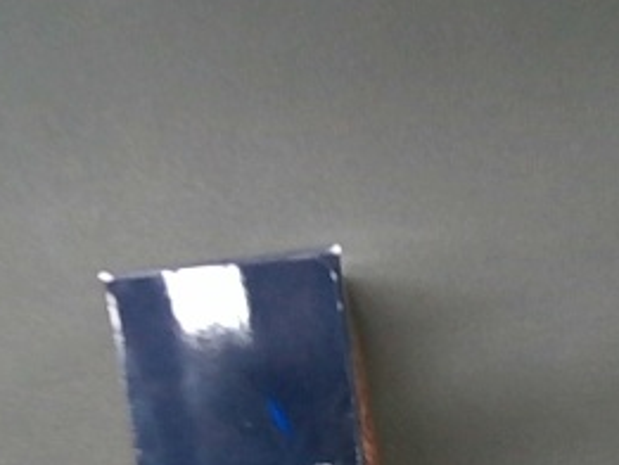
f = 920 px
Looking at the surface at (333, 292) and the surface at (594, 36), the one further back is the surface at (594, 36).
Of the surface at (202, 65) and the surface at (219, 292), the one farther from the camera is the surface at (202, 65).
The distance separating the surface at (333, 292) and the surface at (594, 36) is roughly 14.8 centimeters.
